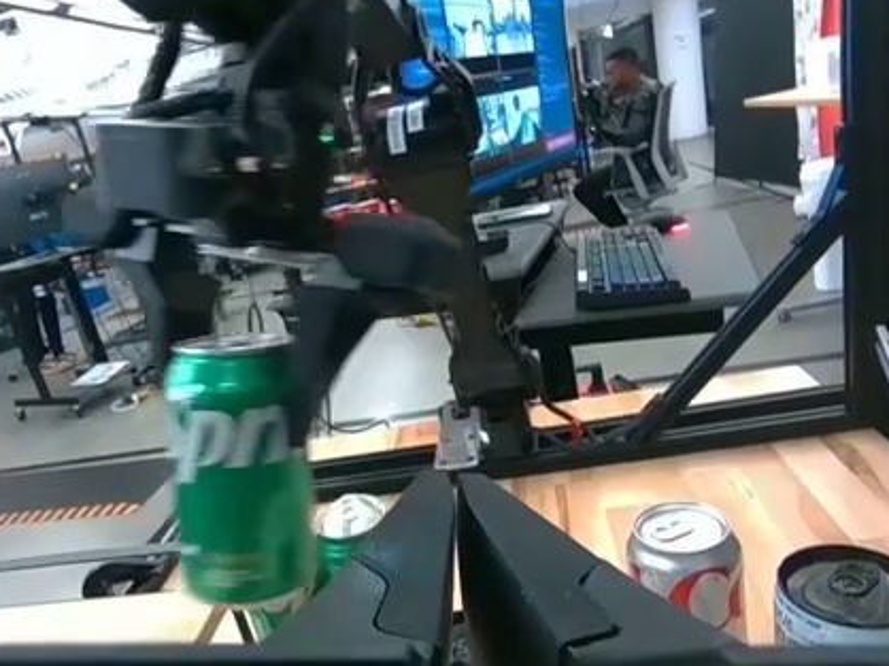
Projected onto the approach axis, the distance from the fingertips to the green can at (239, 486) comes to 17 centimetres.
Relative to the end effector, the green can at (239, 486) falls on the left.
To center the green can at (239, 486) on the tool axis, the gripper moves 8 centimetres left and 9 centimetres down.
